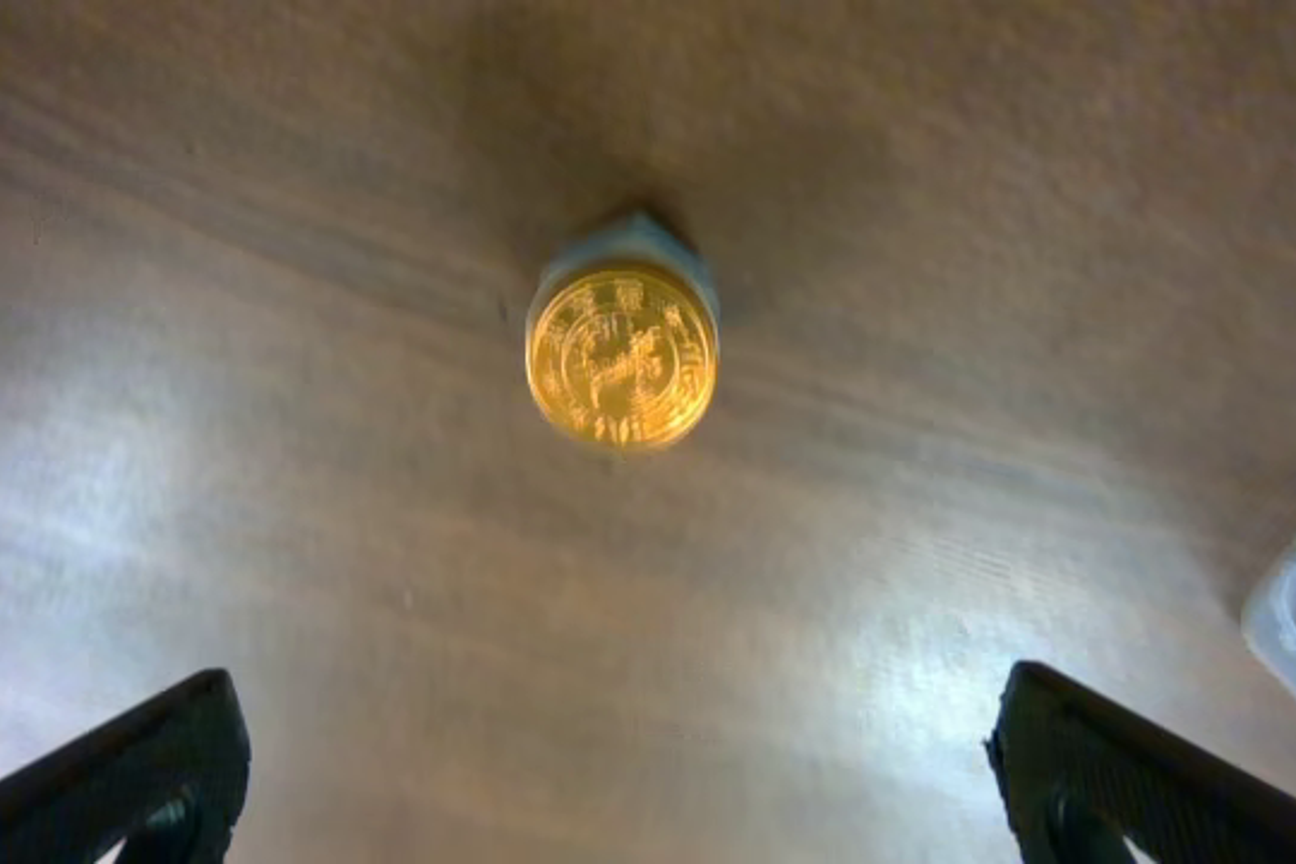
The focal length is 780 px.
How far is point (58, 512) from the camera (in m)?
0.237
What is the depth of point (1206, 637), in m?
0.248
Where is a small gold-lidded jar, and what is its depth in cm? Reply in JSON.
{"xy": [622, 310], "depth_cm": 15.5}
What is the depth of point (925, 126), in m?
0.188
